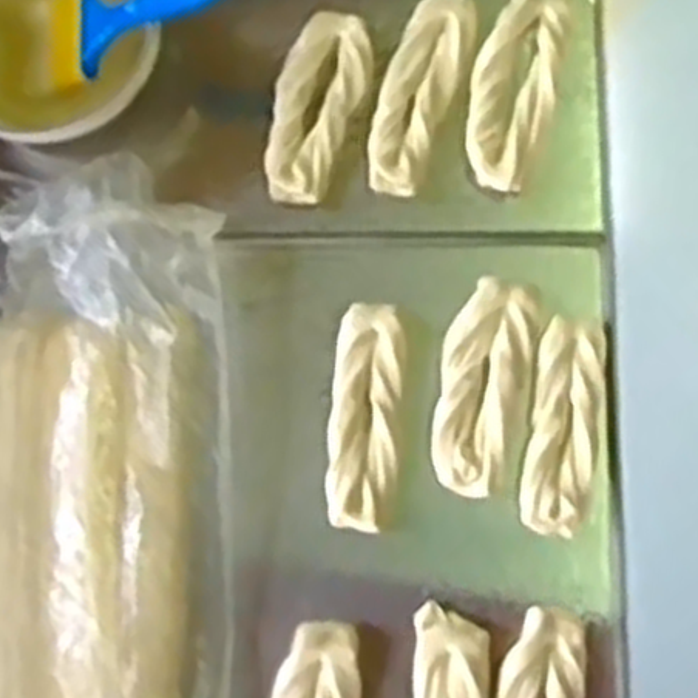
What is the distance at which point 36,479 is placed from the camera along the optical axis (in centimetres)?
66.7

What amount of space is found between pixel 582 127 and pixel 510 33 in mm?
70

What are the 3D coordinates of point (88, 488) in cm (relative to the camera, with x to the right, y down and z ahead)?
(-13.9, 7.4, 66.5)

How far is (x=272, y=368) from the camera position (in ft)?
2.245

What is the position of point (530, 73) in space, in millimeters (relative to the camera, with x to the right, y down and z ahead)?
(105, -160, 696)

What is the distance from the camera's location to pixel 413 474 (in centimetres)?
66.7

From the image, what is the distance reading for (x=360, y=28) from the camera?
702mm

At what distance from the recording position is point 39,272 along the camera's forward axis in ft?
2.244

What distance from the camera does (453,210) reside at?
698 mm

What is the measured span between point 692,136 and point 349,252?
0.812 feet

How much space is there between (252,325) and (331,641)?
0.176 m

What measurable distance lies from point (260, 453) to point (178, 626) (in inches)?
3.90

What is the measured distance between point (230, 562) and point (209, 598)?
21 millimetres

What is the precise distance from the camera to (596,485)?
2.115 feet

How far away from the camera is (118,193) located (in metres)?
0.682

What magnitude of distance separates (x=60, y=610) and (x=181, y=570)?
0.212ft

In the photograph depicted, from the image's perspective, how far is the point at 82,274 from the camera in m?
0.669

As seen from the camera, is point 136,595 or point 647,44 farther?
point 647,44

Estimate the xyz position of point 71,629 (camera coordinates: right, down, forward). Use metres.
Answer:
(-0.144, 0.145, 0.650)
